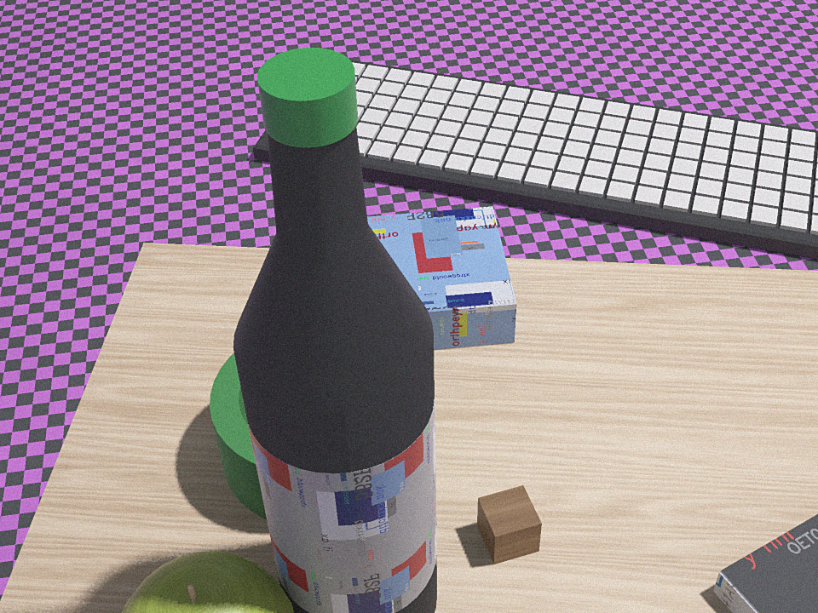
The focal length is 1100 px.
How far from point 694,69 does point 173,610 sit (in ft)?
2.034

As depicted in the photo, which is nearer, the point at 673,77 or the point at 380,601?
the point at 380,601

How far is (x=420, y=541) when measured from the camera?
47.5 cm

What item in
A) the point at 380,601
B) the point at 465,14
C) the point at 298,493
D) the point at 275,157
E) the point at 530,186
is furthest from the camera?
the point at 465,14

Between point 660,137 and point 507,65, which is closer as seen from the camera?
point 660,137

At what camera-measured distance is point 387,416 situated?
1.318 feet

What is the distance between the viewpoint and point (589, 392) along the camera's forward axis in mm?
639

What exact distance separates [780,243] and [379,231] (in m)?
0.261

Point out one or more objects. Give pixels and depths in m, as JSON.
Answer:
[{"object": "keyboard", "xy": [589, 157], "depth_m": 0.778}]

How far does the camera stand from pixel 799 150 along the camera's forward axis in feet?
2.536

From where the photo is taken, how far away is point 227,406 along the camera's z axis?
1.887 ft

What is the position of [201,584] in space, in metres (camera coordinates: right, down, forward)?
(-0.089, 0.119, 0.470)

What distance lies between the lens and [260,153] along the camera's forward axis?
80.1 centimetres

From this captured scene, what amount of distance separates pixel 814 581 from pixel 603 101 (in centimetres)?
41.4

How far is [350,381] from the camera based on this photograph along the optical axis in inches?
15.24

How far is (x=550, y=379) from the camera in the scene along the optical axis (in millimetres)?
647

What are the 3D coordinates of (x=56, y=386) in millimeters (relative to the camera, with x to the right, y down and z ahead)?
(-209, 47, 654)

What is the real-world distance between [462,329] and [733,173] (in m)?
0.240
